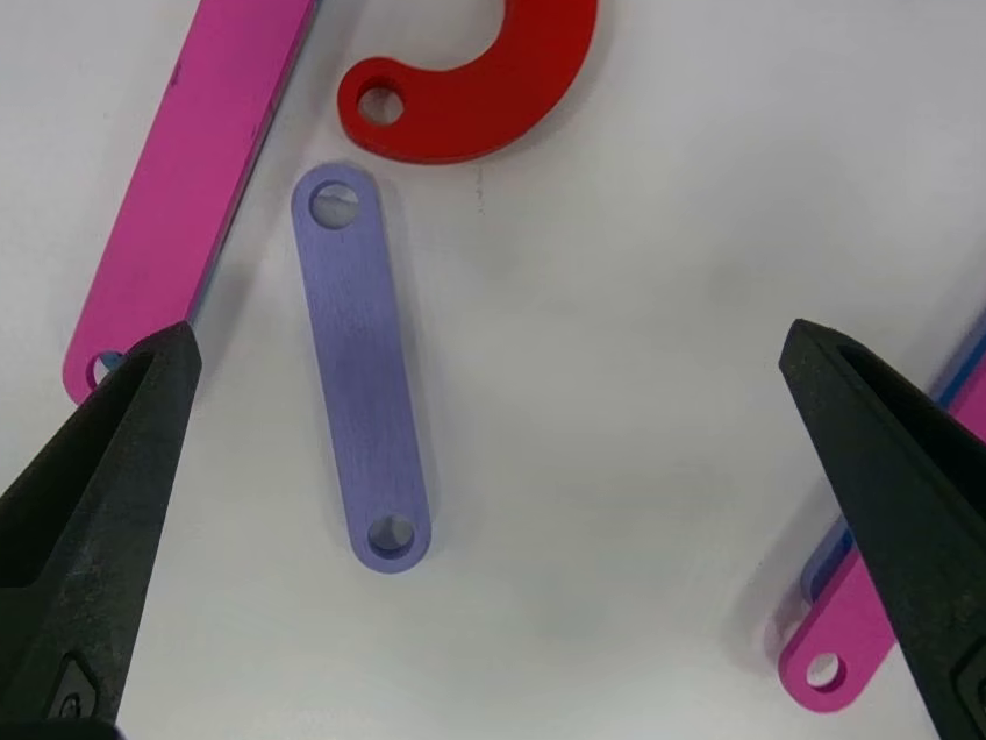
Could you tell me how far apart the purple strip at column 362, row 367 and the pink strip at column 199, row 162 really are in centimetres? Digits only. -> 5.2
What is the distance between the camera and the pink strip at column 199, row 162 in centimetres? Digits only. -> 14.8
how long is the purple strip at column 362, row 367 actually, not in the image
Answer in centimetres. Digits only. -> 8.8
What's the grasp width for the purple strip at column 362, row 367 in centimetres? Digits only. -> 1.9
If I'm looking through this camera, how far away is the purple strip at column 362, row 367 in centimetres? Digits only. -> 16.0
